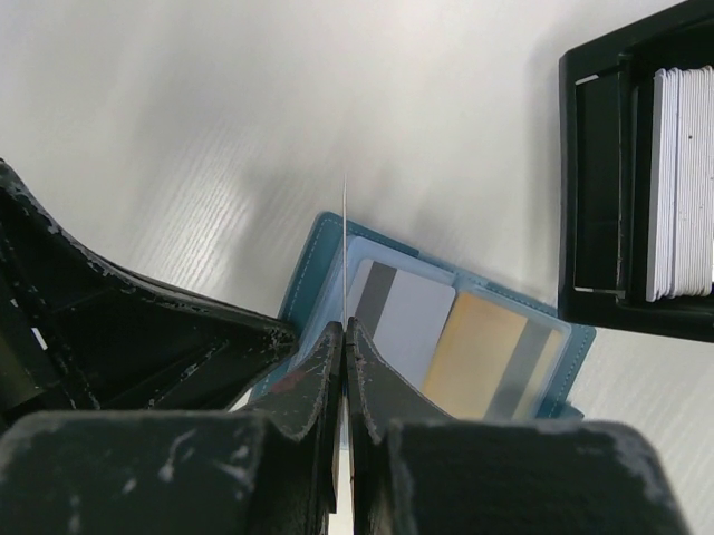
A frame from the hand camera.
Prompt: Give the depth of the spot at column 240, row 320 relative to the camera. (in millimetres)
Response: 159 millimetres

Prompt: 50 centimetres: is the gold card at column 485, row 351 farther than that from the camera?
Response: No

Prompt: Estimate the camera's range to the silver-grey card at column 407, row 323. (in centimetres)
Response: 21.5 centimetres

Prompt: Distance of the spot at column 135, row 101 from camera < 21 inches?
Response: Yes

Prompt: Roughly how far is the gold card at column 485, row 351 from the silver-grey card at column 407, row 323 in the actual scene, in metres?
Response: 0.045 metres

